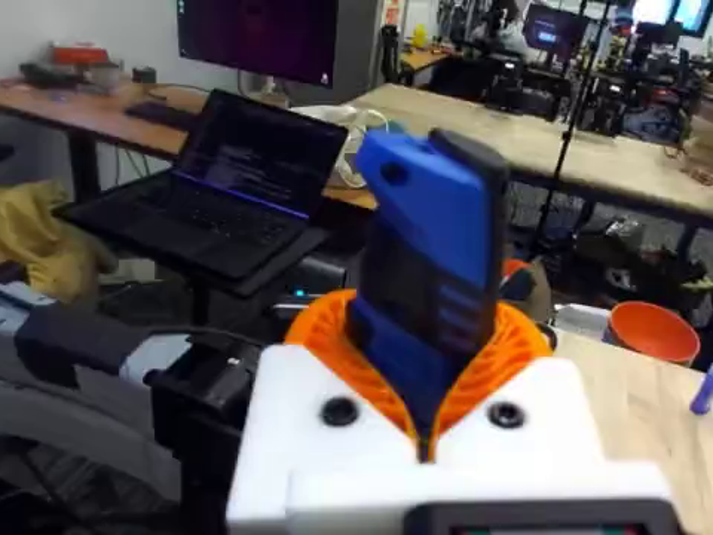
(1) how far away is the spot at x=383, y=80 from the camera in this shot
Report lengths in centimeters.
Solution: Roughly 312.0 cm
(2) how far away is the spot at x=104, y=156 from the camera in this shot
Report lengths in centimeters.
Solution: Roughly 230.0 cm
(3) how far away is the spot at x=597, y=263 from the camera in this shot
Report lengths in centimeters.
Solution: Roughly 254.4 cm
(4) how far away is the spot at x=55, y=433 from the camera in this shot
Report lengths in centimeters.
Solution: Roughly 43.2 cm
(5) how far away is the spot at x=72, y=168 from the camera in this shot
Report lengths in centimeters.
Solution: Roughly 214.6 cm
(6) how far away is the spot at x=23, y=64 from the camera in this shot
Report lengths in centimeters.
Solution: Roughly 181.1 cm
